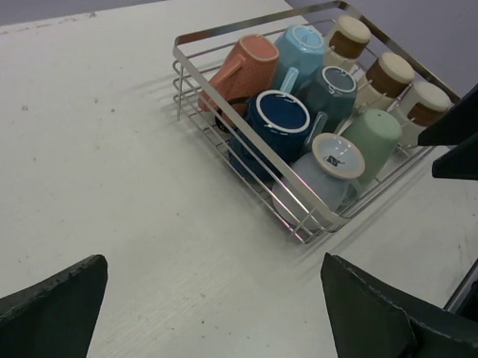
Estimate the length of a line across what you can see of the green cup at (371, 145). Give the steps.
Physical size ≈ 6.5 cm
Endpoints: (350, 124), (387, 161)
Apparent size = √((387 − 350)² + (161 − 124)²) = 52 px
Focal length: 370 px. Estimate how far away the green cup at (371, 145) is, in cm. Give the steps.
Distance from the camera = focal length × physical size ÷ apparent size = 370 × 6.5 ÷ 52 = 46.2 cm
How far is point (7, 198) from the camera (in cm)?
39.6
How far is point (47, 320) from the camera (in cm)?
10.5
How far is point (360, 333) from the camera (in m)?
0.117
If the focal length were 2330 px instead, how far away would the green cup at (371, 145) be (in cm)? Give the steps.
Distance from the camera = focal length × physical size ÷ apparent size = 2330 × 6.5 ÷ 52 = 291.2 cm
